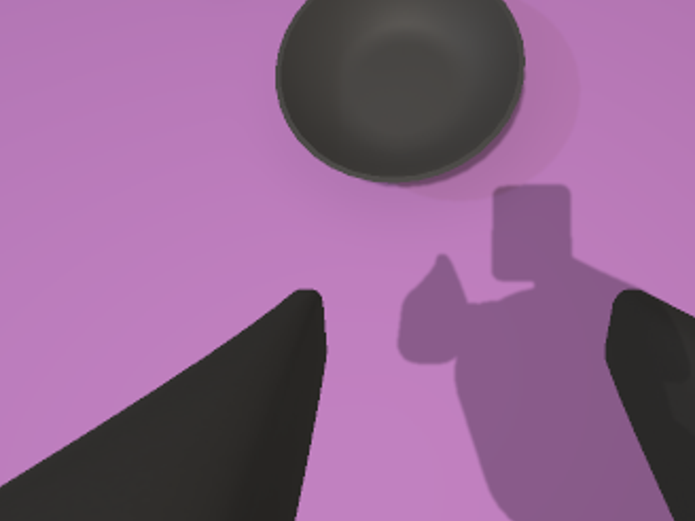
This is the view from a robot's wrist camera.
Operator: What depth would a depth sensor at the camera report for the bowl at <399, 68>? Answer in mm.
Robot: 304 millimeters
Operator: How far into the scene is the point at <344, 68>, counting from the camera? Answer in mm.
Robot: 310 millimeters
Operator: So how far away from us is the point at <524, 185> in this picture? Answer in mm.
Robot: 281 millimeters
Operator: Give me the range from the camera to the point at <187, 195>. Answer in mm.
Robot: 318 millimeters
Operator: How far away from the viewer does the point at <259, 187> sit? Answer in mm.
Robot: 310 millimeters
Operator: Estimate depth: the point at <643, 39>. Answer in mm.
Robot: 284 millimeters
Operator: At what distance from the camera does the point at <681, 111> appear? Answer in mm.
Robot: 272 millimeters
